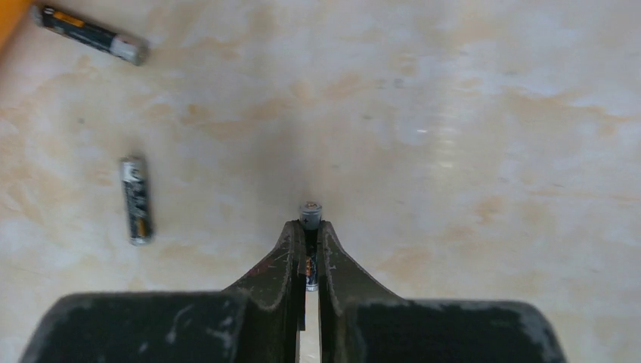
[request] Is the spot at pixel (463, 82) more distant from the camera than 30 centimeters? (yes/no)
[reply] No
[request] When you look at this picture and think about how far things are from the camera, which would you say is nearer, the spot at pixel (578, 339) or the spot at pixel (408, 142)? Answer in a sentence.
[reply] Comparing how far the spot at pixel (578, 339) and the spot at pixel (408, 142) are from the camera, the nearer is the spot at pixel (408, 142).
[request] Camera-to-spot at pixel (33, 264) range? Answer in a sentence.
[reply] Along the camera's viewing axis, the spot at pixel (33, 264) is 17 centimeters out.
[request] distance camera the spot at pixel (254, 76)
Answer in a sentence.
[reply] The spot at pixel (254, 76) sits 14 centimeters from the camera.
